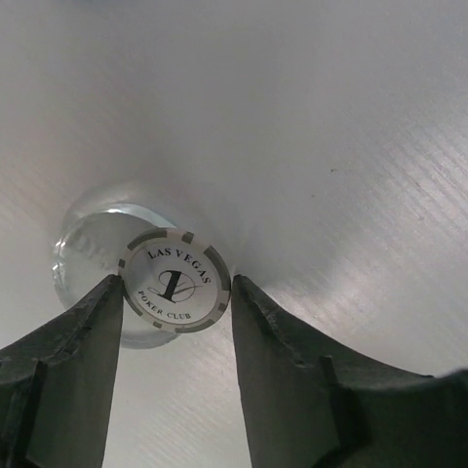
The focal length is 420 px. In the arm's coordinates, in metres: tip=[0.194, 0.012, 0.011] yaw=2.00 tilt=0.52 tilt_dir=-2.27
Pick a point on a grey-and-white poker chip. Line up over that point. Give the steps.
Grey-and-white poker chip: at (174, 272)
Spot straight below the gripper: (177, 281)
Gap right in the picture ≈ 0.000 m
Gap up in the picture ≈ 0.004 m
Picture right, in the arm's axes = (cos(yaw), sin(yaw)) = (cos(2.00), sin(2.00)) = (-0.416, 0.909)
Picture up, in the arm's axes = (-sin(yaw), cos(yaw)) = (-0.909, -0.416)
Move = gap right × picture right + gap up × picture up = 0.000 × (-0.416, 0.909) + 0.004 × (-0.909, -0.416) = (-0.004, -0.002) m
New position = tip + move = (0.194, 0.012) + (-0.004, -0.002) = (0.190, 0.010) m
Distance to move = √((-0.004)² + (-0.002)²) = 0.004 m
Lined up before moving (within 0.02 m)? 0.004 < 0.02, so yes
